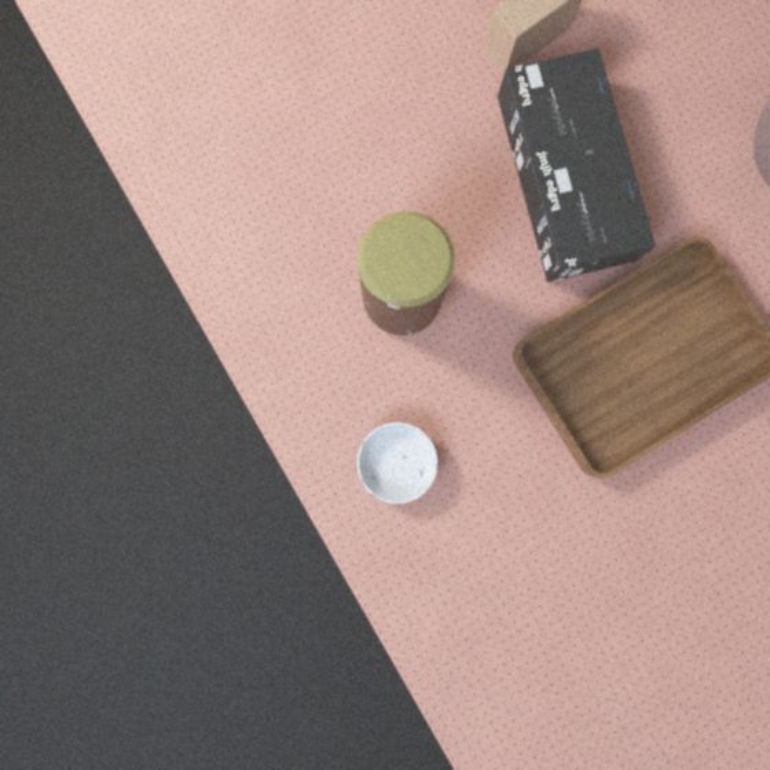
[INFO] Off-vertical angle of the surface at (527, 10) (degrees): 90
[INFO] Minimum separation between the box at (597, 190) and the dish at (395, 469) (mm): 165
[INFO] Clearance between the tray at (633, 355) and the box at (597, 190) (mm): 7
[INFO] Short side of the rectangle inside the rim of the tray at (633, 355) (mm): 122
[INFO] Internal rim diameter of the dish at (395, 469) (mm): 61
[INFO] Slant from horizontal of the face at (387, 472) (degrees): 0
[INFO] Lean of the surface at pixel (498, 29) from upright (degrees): 1
